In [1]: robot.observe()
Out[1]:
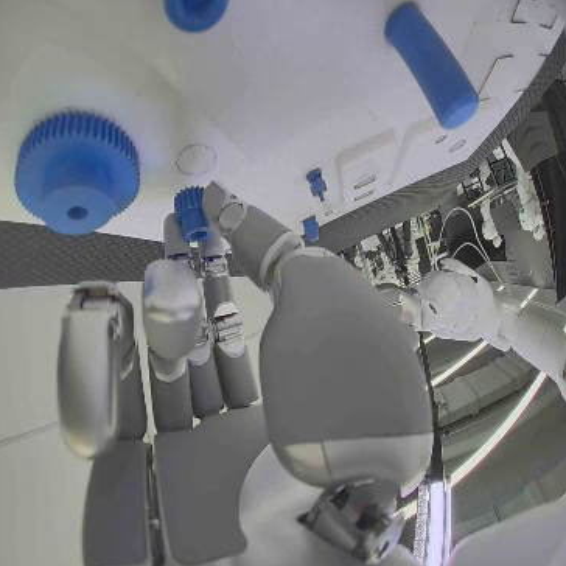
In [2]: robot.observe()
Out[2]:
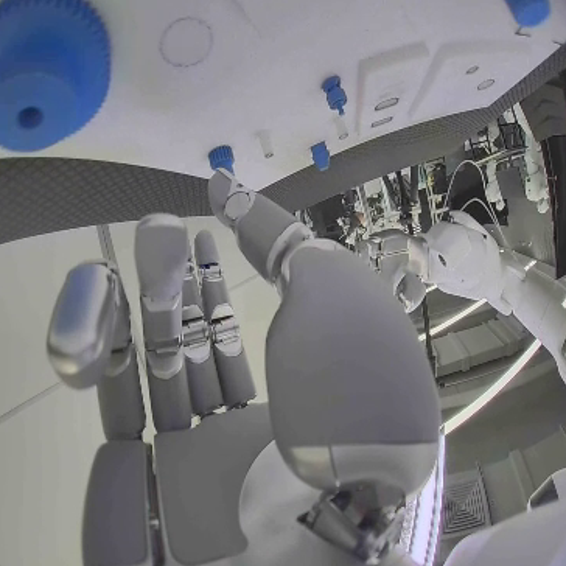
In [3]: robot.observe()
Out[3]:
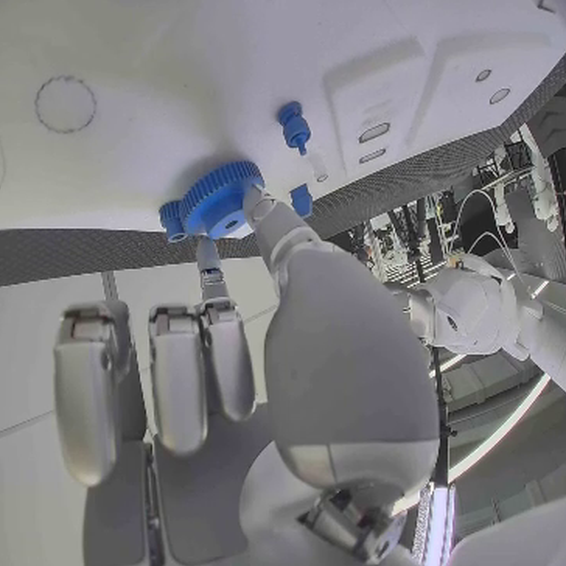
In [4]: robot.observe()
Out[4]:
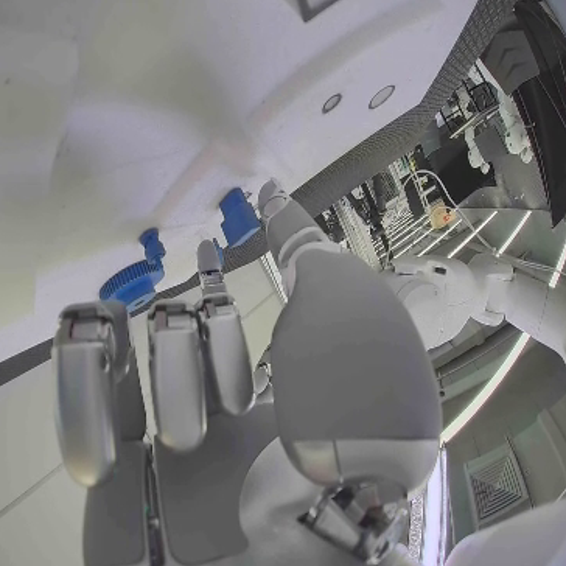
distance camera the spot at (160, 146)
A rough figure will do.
0.07 m

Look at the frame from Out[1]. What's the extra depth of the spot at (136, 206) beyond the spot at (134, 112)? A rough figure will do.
0.05 m

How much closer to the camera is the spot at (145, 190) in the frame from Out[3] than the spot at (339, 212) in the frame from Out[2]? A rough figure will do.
1.59 m

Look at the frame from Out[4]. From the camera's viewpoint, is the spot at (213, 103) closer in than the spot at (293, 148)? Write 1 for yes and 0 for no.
1

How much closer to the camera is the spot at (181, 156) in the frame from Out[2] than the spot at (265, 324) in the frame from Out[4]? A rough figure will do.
1.19 m

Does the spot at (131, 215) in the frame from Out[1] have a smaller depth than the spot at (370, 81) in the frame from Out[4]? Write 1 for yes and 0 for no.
0

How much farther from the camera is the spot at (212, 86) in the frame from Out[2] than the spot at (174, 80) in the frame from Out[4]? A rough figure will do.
0.05 m

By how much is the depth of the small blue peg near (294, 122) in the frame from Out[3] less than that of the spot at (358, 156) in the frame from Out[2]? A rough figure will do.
0.24 m

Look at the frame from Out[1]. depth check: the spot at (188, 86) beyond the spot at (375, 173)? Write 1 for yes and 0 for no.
0

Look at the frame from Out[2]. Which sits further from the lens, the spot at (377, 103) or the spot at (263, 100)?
The spot at (377, 103)

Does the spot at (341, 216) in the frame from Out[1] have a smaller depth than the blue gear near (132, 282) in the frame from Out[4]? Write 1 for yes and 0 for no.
0

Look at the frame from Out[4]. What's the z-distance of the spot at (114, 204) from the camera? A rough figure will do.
0.07 m

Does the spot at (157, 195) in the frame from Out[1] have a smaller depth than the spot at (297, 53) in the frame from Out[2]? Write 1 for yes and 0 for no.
0

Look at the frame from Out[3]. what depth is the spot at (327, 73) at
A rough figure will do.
0.08 m

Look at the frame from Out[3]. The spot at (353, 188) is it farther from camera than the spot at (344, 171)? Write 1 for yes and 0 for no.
1

